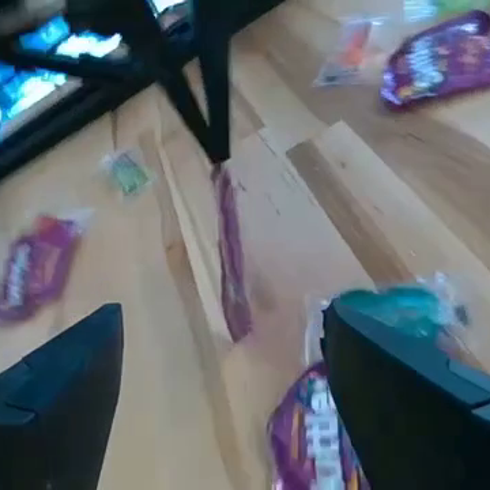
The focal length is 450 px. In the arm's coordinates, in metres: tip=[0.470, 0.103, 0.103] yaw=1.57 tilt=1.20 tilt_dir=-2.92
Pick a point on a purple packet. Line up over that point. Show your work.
Purple packet: at (451, 61)
Going straight down, the gripper lands at: (338, 456)
Error right in the image ≈ 0.126 m
Error up in the image ≈ 0.212 m
Image right, in the arm's axes = (cos(yaw), sin(yaw)) = (cos(1.57), sin(1.57)) = (0.001, 1.000)
Image up, in the arm's axes = (-sin(yaw), cos(yaw)) = (-1.000, 0.001)
Move = error right × image right + error up × image up = 0.126 × (0.001, 1.000) + 0.212 × (-1.000, 0.001) = (-0.212, 0.126) m
New position = tip + move = (0.470, 0.103) + (-0.212, 0.126) = (0.258, 0.229) m
Length of the move = √((-0.212)² + 0.126²) = 0.247 m
Already lined up (within 0.02 m)? 0.247 ≥ 0.02, so no
